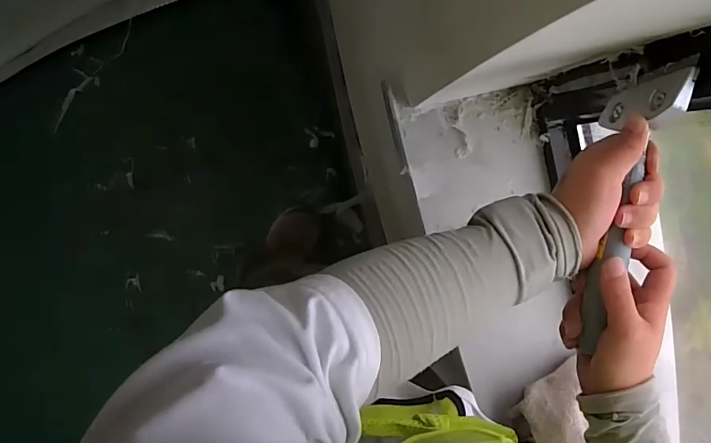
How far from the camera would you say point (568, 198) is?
29.2 cm

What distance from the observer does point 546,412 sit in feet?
1.48

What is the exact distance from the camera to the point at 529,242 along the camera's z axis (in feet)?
0.94

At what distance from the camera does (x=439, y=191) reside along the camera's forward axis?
498 millimetres

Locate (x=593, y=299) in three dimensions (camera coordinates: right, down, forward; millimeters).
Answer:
(167, 55, 312)

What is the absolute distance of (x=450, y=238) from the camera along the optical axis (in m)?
0.29

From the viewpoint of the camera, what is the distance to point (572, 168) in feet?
1.00

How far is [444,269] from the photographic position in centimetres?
27.3

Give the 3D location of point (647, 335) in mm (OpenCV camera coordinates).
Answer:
(192, 76, 275)

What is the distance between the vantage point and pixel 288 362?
0.22 meters

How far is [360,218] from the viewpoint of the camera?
3.696ft

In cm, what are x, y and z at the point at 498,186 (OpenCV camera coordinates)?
(14.9, -3.8, 49.9)
